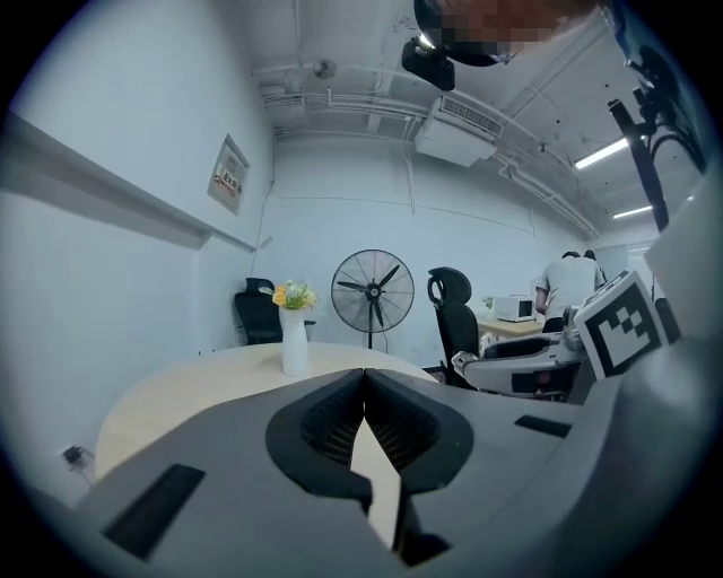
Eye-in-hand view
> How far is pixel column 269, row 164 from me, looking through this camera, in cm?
172.5 cm
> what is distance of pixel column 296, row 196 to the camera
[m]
1.893 m
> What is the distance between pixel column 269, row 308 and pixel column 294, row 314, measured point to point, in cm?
133.1 cm
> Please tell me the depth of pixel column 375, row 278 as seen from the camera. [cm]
165.8 cm
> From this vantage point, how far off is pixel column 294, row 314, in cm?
57.4 cm
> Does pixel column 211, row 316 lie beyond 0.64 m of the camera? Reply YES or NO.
YES
